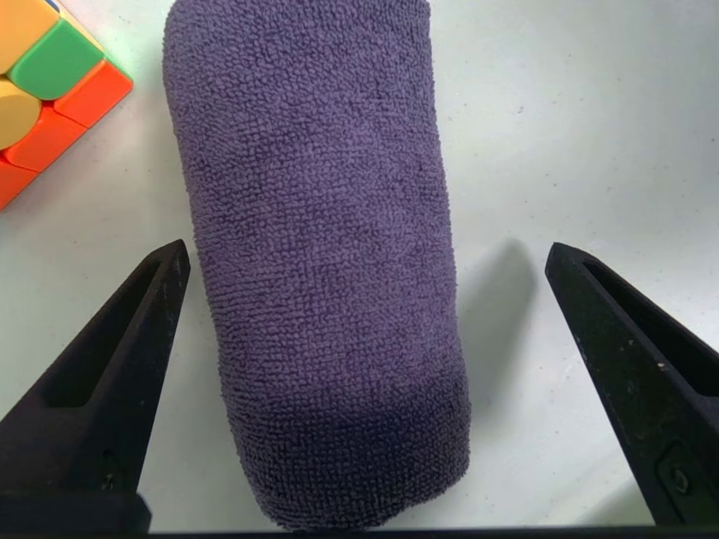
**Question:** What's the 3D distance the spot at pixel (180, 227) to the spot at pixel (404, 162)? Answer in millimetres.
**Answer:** around 70 millimetres

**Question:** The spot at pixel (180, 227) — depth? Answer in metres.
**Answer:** around 0.134 metres

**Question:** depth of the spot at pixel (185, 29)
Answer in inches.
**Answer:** around 3.7 inches

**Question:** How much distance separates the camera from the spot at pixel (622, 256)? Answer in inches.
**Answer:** around 5.5 inches

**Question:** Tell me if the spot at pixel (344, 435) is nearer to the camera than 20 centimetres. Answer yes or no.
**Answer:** yes

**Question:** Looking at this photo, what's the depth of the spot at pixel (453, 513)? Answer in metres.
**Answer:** around 0.138 metres

